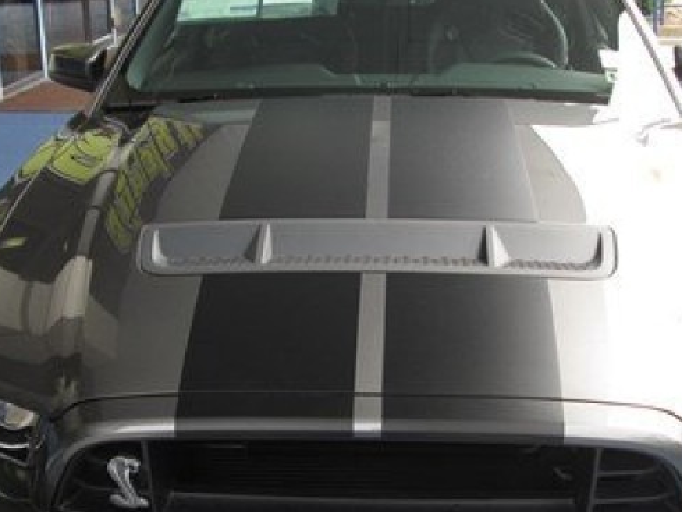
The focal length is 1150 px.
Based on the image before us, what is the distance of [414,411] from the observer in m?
1.78

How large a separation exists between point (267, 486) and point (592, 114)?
1528mm

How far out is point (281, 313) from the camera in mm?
1971

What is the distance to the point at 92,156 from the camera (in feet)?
9.22

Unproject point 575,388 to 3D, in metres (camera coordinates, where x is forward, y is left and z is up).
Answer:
(1.82, -0.37, -0.21)

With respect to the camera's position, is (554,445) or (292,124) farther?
(292,124)

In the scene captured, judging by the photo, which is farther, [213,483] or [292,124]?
[292,124]

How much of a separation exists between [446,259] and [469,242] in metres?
0.08

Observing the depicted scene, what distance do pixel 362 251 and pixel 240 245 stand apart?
0.24 metres

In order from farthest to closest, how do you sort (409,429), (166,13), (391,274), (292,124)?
(166,13)
(292,124)
(391,274)
(409,429)

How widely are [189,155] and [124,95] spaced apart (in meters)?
0.69

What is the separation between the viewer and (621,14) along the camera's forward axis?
11.4 feet

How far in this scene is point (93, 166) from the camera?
8.96ft

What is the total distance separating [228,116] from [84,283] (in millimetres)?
918

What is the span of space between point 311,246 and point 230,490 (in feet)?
1.70

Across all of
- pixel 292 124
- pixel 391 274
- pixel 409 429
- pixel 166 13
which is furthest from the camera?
pixel 166 13

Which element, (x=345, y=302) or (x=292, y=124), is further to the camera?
(x=292, y=124)

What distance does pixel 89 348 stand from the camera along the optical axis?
1960mm

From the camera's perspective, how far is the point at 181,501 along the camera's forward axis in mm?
1841

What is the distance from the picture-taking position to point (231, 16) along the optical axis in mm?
3490

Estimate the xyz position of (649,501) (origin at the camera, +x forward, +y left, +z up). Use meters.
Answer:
(1.84, -0.50, -0.40)

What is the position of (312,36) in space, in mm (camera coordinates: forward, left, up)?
(3374, 83, 632)

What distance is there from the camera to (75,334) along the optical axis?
2.01m
